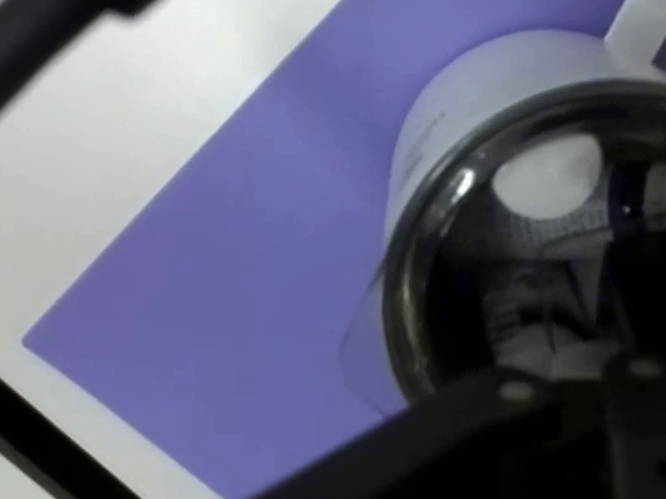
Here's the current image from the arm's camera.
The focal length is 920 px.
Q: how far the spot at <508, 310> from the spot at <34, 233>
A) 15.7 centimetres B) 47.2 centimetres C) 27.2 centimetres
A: A
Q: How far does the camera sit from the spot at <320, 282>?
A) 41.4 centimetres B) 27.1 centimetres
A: B
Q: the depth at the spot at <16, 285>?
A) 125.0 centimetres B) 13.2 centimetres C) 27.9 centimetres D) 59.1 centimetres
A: C
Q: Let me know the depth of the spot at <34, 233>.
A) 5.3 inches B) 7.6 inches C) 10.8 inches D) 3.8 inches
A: C
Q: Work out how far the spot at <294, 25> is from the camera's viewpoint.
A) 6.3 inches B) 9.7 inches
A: B
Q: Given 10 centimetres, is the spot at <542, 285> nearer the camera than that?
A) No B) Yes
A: A
